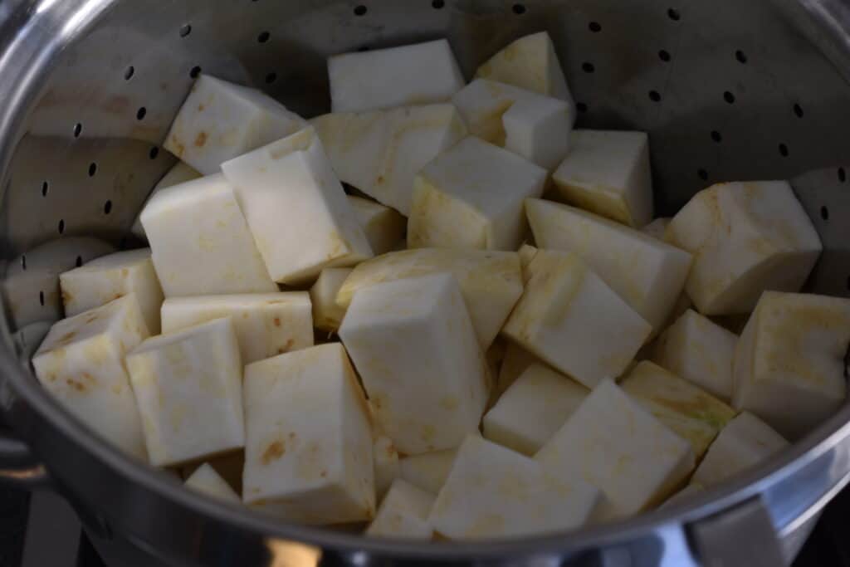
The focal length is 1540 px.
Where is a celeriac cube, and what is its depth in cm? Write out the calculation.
Position in the image: (469, 272)
Opposite edges: (357, 267), (522, 290)
Span in the image = sqrt((522 - 357)**2 + (290 - 267)**2) = 167 px
True span ~ 4.3 cm
Depth = focal length * true span / span in the image = 1540 * 4.3 / 167 = 39.7 cm
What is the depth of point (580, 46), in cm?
44.1
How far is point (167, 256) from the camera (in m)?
0.402
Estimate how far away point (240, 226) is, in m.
0.402
